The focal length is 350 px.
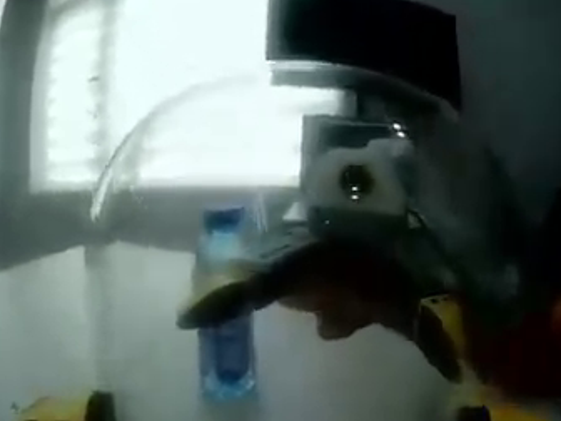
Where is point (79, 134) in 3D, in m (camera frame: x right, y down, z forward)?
(-1.063, -0.424, 1.626)

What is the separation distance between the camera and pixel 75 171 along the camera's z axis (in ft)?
5.407

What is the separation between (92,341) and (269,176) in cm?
103.0

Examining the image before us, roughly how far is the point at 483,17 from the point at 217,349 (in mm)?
1400

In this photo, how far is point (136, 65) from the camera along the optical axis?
151.1 centimetres

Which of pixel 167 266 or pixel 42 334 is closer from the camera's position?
pixel 42 334

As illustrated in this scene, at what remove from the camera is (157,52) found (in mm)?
1477

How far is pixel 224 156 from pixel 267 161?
18.8cm

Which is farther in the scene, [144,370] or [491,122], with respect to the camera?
[491,122]

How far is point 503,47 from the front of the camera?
1.021 m

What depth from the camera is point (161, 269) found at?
86.1cm

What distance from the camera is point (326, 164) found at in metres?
0.257

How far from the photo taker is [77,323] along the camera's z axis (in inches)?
20.30

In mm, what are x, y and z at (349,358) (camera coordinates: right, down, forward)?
(96, 203, 450)

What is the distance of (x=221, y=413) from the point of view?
1.081 feet

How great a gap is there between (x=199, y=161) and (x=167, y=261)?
634 millimetres

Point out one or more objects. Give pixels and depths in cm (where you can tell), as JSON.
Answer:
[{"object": "clear glass dome cover", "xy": [149, 243]}, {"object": "blue Mizone bottle", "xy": [226, 343], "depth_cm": 34.8}, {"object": "dark monitor", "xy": [358, 25], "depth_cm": 88.3}]

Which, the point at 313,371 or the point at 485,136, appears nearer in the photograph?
the point at 313,371
